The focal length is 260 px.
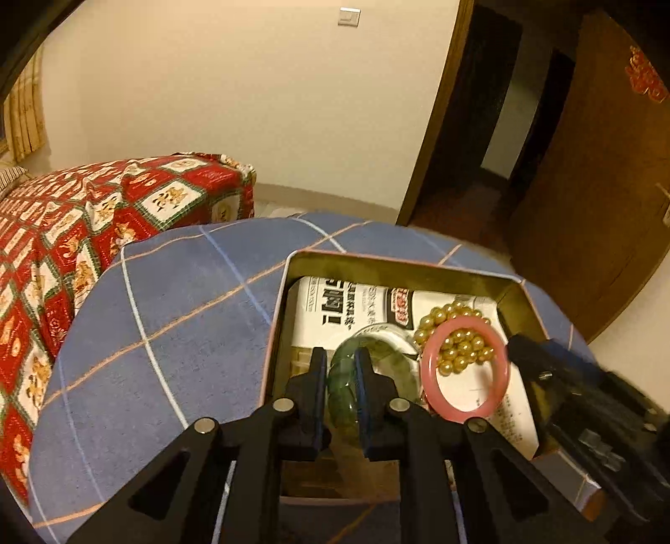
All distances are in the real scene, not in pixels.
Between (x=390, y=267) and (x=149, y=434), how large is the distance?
20.2 cm

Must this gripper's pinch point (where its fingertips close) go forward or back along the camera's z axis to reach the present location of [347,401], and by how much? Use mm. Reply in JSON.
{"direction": "back", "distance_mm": 18}

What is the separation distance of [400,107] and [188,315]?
1176mm

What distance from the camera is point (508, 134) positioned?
2005 millimetres

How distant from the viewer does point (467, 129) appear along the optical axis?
2.098 m

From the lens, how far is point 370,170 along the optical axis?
117.7cm

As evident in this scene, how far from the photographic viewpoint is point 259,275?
0.204m

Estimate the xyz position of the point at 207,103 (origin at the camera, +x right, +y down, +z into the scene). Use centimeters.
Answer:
(-66.8, -94.5, 93.6)

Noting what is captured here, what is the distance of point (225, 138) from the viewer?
1092 mm

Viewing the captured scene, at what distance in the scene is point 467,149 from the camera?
7.444ft

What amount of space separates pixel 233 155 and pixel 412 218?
43.29 inches

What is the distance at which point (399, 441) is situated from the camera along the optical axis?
0.211 feet

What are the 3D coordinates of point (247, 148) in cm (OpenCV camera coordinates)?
(-46.7, -72.6, 113.6)

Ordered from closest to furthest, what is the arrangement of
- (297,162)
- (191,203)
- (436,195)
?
(191,203) → (297,162) → (436,195)

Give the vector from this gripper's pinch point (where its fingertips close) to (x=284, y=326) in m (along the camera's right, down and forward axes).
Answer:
(-0.037, -0.008, 0.047)

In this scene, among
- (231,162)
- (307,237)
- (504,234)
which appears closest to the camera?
(307,237)

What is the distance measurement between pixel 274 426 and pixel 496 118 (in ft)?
10.298

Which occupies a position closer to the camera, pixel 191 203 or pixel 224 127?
pixel 191 203

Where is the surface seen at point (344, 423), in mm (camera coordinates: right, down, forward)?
(3, 66, 114)

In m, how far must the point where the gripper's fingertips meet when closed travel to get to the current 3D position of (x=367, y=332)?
0.059

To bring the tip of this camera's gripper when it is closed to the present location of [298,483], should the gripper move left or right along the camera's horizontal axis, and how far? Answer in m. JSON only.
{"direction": "left", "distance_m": 0.021}

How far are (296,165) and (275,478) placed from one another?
4.416ft

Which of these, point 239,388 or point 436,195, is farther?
point 436,195

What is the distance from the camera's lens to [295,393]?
8.5cm

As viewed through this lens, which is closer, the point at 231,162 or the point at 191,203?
the point at 191,203

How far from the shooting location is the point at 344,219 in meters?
0.270

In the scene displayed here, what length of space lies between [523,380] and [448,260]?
140 millimetres
